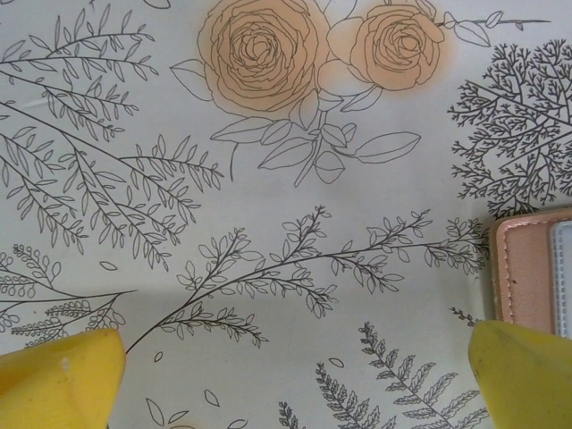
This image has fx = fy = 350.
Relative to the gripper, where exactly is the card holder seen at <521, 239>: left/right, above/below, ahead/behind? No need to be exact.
0.07 meters right / 0.02 meters up / 0.02 meters forward

